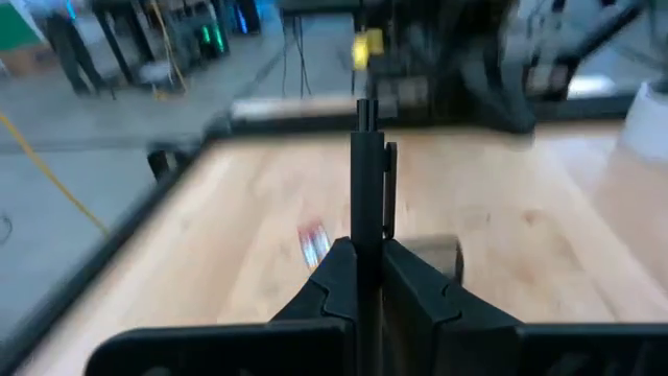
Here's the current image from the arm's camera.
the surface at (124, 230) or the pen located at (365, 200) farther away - the surface at (124, 230)
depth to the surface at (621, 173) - 403 mm
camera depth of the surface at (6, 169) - 2632 mm
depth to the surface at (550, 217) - 360 mm
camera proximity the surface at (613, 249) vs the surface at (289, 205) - the surface at (613, 249)
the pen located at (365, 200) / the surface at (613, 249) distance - 338 mm
